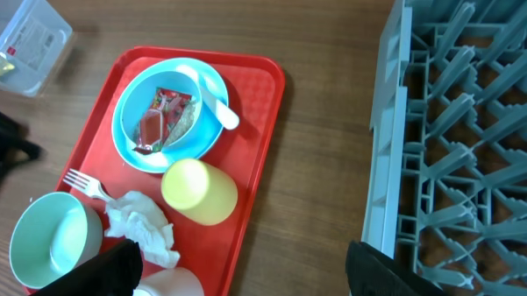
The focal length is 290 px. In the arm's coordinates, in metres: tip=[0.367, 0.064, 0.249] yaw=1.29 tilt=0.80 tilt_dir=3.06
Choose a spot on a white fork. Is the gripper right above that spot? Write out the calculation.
White fork: pixel (84, 183)
Where the gripper would land: (288, 255)
Error right in the image ≈ -0.298 m
Error up in the image ≈ 0.097 m
Image right, in the arm's axes = (cos(yaw), sin(yaw)) = (cos(1.29), sin(1.29)) = (0.277, 0.961)
Image up, in the arm's axes = (-sin(yaw), cos(yaw)) = (-0.961, 0.277)
Move = error right × image right + error up × image up = -0.298 × (0.277, 0.961) + 0.097 × (-0.961, 0.277) = (-0.176, -0.260) m
New position = tip + move = (0.367, 0.064) + (-0.176, -0.260) = (0.191, -0.196) m
Distance to move = √((-0.176)² + (-0.260)²) = 0.314 m
Lined up (within 0.02 m)? 0.314 ≥ 0.02, so no
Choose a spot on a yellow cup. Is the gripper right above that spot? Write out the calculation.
Yellow cup: pixel (198, 192)
Where the gripper would land: (288, 255)
Error right in the image ≈ -0.084 m
Error up in the image ≈ 0.060 m
Image right, in the arm's axes = (cos(yaw), sin(yaw)) = (cos(1.29), sin(1.29)) = (0.277, 0.961)
Image up, in the arm's axes = (-sin(yaw), cos(yaw)) = (-0.961, 0.277)
Move = error right × image right + error up × image up = -0.084 × (0.277, 0.961) + 0.060 × (-0.961, 0.277) = (-0.081, -0.064) m
New position = tip + move = (0.367, 0.064) + (-0.081, -0.064) = (0.286, 0.000) m
Distance to move = √((-0.081)² + (-0.064)²) = 0.103 m
Lined up (within 0.02 m)? 0.103 ≥ 0.02, so no
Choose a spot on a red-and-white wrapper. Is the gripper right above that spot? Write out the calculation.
Red-and-white wrapper: pixel (160, 117)
Where the gripper would land: (288, 255)
Error right in the image ≈ -0.152 m
Error up in the image ≈ 0.165 m
Image right, in the arm's axes = (cos(yaw), sin(yaw)) = (cos(1.29), sin(1.29)) = (0.277, 0.961)
Image up, in the arm's axes = (-sin(yaw), cos(yaw)) = (-0.961, 0.277)
Move = error right × image right + error up × image up = -0.152 × (0.277, 0.961) + 0.165 × (-0.961, 0.277) = (-0.201, -0.100) m
New position = tip + move = (0.367, 0.064) + (-0.201, -0.100) = (0.166, -0.036) m
Distance to move = √((-0.201)² + (-0.100)²) = 0.225 m
Lined up (within 0.02 m)? 0.225 ≥ 0.02, so no
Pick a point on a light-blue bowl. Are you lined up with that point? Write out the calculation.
Light-blue bowl: pixel (125, 98)
Where the gripper would land: (288, 255)
Error right in the image ≈ -0.235 m
Error up in the image ≈ 0.223 m
Image right, in the arm's axes = (cos(yaw), sin(yaw)) = (cos(1.29), sin(1.29)) = (0.277, 0.961)
Image up, in the arm's axes = (-sin(yaw), cos(yaw)) = (-0.961, 0.277)
Move = error right × image right + error up × image up = -0.235 × (0.277, 0.961) + 0.223 × (-0.961, 0.277) = (-0.279, -0.164) m
New position = tip + move = (0.367, 0.064) + (-0.279, -0.164) = (0.088, -0.100) m
Distance to move = √((-0.279)² + (-0.164)²) = 0.324 m
Lined up (within 0.02 m)? 0.324 ≥ 0.02, so no
